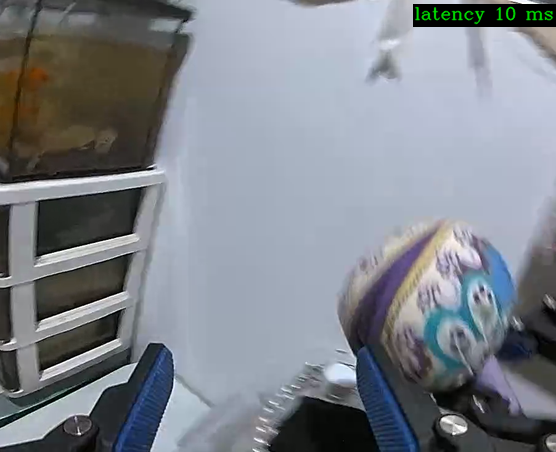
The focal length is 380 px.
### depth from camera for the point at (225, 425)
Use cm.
24.1

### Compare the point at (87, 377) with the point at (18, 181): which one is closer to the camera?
point at (18, 181)

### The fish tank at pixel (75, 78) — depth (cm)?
30.2

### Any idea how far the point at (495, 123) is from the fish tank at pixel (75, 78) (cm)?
37.0

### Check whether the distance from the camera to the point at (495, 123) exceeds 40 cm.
Nope.

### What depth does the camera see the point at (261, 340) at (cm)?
41.6

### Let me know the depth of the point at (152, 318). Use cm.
51.6

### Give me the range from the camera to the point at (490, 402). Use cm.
14.1

